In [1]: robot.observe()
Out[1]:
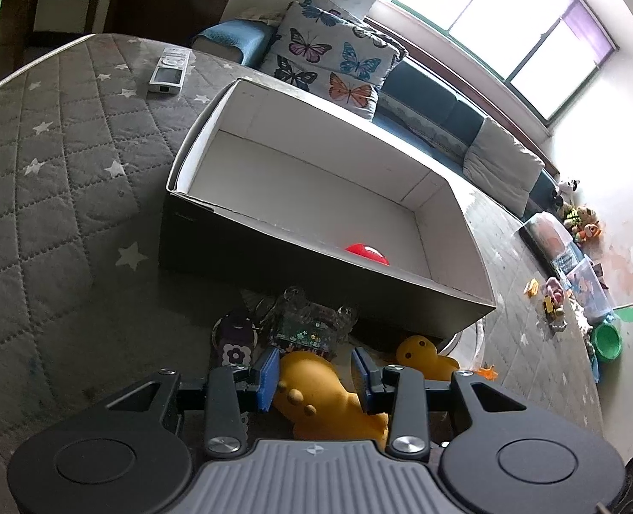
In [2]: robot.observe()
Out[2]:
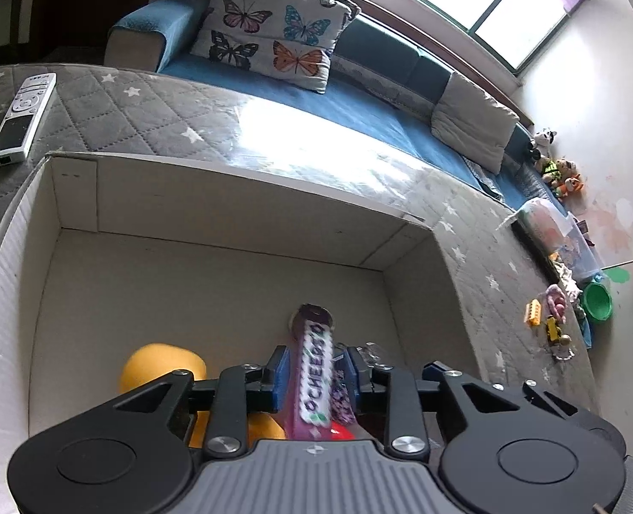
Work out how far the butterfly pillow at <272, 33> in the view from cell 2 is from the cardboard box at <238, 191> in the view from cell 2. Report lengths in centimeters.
Roughly 130.2 cm
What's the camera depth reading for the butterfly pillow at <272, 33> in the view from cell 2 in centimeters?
Roughly 109.8 cm
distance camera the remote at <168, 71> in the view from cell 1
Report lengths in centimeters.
Roughly 35.1 cm
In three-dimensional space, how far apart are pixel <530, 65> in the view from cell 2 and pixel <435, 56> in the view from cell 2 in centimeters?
Roughly 144.3 cm
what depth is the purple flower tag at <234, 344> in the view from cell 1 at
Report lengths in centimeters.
Roughly 17.6 cm
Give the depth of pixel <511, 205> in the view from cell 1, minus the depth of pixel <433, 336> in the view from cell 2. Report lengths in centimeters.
164.9 cm
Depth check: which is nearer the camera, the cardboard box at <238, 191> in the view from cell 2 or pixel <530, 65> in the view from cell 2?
The cardboard box at <238, 191> in the view from cell 2
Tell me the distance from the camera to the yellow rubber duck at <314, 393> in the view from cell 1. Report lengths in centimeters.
Roughly 14.0 cm
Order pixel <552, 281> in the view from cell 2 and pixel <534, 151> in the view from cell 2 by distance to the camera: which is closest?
Pixel <552, 281> in the view from cell 2
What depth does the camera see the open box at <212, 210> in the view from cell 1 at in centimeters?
Roughly 16.4 cm
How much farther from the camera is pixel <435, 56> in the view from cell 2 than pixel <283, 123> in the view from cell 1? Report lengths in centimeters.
132.0 cm
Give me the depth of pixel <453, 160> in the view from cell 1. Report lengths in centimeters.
Roughly 188.2 cm
